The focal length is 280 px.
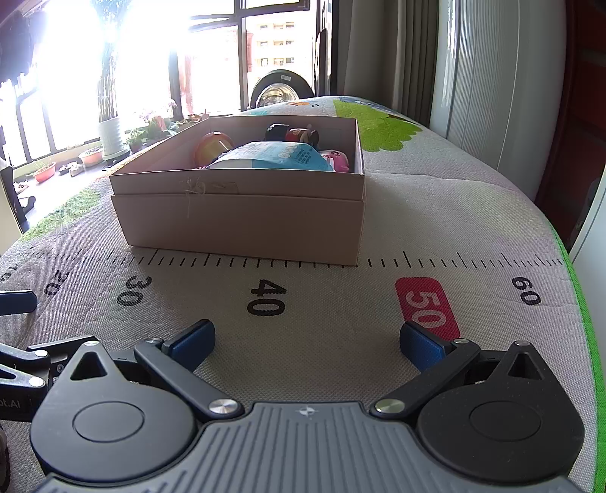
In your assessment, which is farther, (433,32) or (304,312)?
(433,32)

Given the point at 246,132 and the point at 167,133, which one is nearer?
the point at 246,132

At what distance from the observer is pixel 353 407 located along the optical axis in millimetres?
57

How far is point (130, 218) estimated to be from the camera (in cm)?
19.7

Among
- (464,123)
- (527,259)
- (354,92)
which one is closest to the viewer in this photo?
(527,259)

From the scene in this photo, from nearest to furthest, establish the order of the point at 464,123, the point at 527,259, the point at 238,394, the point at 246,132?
1. the point at 238,394
2. the point at 527,259
3. the point at 246,132
4. the point at 464,123

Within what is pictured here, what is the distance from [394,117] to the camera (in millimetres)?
481

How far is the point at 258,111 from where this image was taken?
1.717 feet

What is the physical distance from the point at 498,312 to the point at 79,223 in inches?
16.66

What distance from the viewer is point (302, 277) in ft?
0.63

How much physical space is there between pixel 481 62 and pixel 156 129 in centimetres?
244.1

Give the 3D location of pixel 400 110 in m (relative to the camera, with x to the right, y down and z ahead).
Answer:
(0.263, -0.408, 0.692)

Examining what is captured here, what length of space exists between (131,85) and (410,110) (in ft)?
9.11

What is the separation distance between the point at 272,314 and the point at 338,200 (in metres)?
0.08

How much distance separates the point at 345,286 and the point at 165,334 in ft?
0.39

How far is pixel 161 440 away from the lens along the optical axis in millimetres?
41

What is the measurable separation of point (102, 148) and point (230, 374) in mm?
2954

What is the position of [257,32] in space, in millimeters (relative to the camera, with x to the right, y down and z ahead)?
(-435, -1961, 1888)

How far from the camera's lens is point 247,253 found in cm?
20.5

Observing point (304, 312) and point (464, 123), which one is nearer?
point (304, 312)

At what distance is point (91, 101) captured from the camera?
2.03 m

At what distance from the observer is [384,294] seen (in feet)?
0.59

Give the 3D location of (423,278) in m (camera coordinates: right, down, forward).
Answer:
(0.083, 0.016, 0.190)
